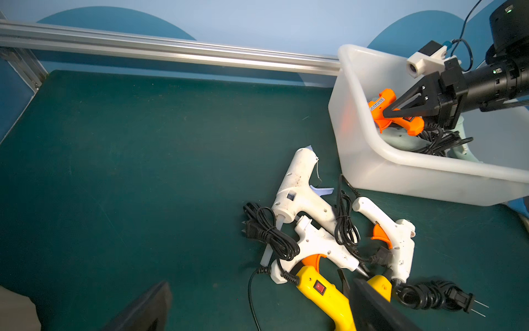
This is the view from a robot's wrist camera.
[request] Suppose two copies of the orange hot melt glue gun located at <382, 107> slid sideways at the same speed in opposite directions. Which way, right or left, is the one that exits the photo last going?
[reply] Left
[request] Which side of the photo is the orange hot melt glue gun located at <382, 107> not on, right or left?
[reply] Left
